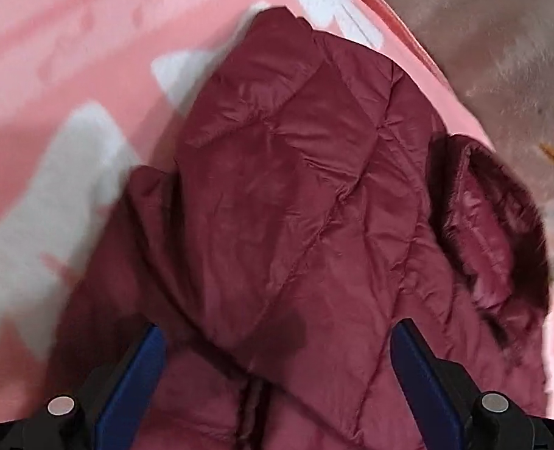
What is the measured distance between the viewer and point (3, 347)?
0.312 feet

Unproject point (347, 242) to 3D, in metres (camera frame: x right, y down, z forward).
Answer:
(0.038, 0.009, 0.200)

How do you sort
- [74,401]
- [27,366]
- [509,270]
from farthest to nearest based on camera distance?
[509,270] → [27,366] → [74,401]

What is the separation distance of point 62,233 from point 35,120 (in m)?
0.05

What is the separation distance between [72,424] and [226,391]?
81 mm

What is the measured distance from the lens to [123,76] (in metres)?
0.15

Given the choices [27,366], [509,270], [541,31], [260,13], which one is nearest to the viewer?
[27,366]

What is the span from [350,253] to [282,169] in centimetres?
5.9

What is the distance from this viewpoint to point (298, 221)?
0.579ft

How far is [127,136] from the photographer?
0.487 feet

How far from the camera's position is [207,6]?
0.19 metres

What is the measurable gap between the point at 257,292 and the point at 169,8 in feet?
0.51

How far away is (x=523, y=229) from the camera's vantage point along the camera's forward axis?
35.2 cm

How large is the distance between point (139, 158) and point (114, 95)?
0.03 metres

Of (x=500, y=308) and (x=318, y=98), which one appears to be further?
(x=500, y=308)

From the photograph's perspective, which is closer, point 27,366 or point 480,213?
point 27,366

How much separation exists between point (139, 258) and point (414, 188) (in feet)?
0.68

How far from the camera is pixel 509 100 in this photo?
0.36 m

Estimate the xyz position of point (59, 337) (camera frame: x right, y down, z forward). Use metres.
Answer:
(-0.075, 0.038, 0.109)

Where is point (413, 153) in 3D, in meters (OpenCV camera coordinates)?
(0.104, -0.055, 0.270)

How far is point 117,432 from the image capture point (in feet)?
0.24

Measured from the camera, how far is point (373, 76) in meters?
0.26

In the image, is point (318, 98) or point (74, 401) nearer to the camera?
point (74, 401)
